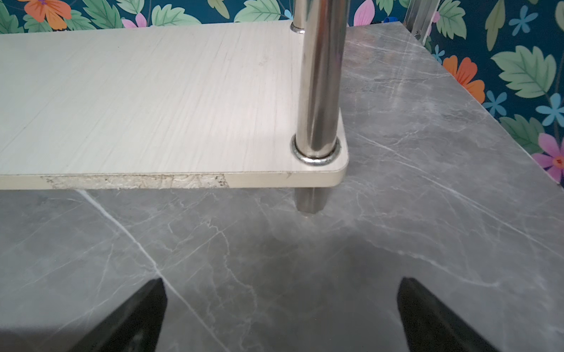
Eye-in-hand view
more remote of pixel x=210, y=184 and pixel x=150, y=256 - pixel x=150, y=256
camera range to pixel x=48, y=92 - 20 cm
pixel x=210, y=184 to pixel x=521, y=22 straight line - 39 cm
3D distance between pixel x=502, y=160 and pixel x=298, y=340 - 24 cm
